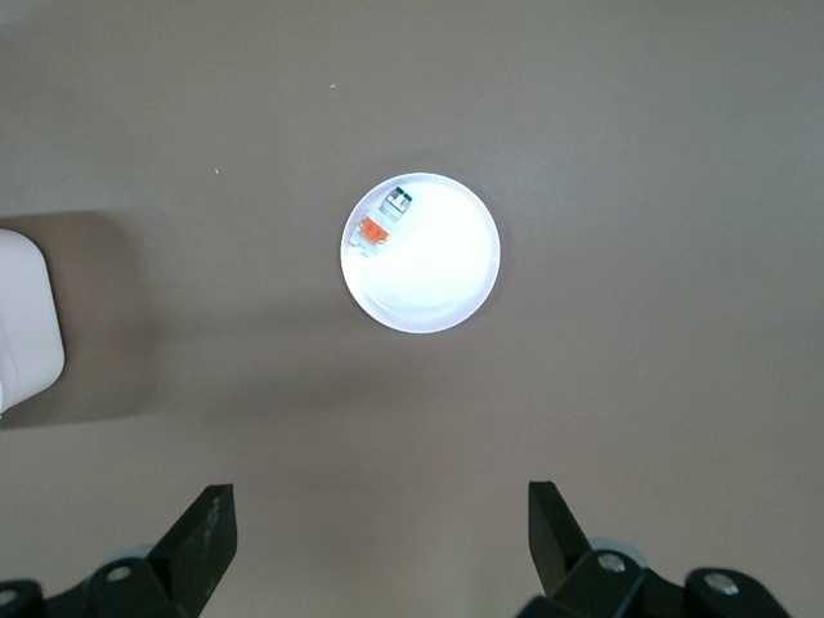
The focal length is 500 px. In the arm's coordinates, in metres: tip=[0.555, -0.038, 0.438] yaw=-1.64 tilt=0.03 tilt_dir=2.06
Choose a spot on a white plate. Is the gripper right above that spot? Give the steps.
White plate: pixel (430, 277)
Going straight down, the gripper lands at: (411, 312)
Gap right in the image ≈ 0.023 m
Gap up in the image ≈ 0.042 m
Image right, in the arm's axes = (cos(yaw), sin(yaw)) = (cos(-1.64), sin(-1.64)) = (-0.069, -0.998)
Image up, in the arm's axes = (-sin(yaw), cos(yaw)) = (0.998, -0.069)
Move = gap right * image right + gap up * image up = 0.023 * (-0.069, -0.998) + 0.042 * (0.998, -0.069) = (0.040, -0.026) m
New position = tip + move = (0.555, -0.038) + (0.040, -0.026) = (0.595, -0.064) m
Distance to move = sqrt(0.040^2 + (-0.026)^2) = 0.048 m
Lined up (within 0.02 m)? 0.048 >= 0.02, so no
